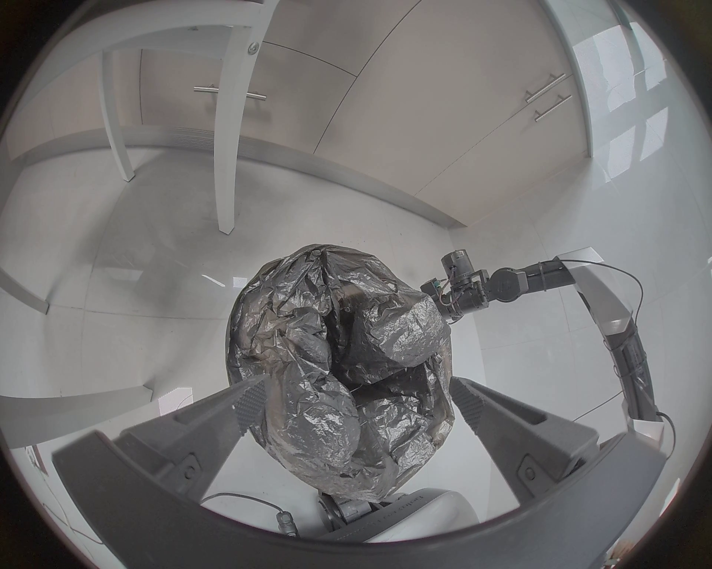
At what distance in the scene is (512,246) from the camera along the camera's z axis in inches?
26.51

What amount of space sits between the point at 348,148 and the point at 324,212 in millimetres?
193

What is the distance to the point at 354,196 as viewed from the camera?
2.098ft

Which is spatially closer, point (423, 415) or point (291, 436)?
point (291, 436)

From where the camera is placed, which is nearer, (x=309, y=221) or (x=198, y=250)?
(x=198, y=250)

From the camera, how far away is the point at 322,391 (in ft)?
0.427

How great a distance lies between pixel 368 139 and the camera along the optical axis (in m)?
0.416

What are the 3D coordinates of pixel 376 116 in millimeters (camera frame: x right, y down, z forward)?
(46, -395, 355)

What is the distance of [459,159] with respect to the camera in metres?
0.478

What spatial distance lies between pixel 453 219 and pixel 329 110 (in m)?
0.760

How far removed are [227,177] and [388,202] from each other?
615mm

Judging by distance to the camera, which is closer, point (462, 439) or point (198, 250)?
point (198, 250)

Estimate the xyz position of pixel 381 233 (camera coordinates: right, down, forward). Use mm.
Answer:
(86, -181, 648)

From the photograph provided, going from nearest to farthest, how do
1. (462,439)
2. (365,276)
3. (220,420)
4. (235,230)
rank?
(220,420) → (365,276) → (235,230) → (462,439)

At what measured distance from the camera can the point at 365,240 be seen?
59.4 centimetres

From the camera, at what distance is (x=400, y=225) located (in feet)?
2.382

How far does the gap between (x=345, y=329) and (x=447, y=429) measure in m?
0.182

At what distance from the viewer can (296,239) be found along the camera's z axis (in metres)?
0.464

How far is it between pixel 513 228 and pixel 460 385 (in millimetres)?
905

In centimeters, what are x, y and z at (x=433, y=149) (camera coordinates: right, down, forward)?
(21.9, -38.6, 45.2)

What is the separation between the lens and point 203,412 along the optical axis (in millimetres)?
47

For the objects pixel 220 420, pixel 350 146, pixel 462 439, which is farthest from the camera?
pixel 462 439

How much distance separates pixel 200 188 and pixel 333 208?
37.6 centimetres
